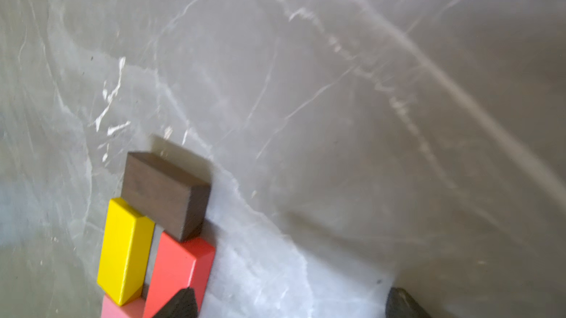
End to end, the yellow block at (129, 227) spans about 6.2 centimetres.
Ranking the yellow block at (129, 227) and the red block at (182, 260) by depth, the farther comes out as the yellow block.
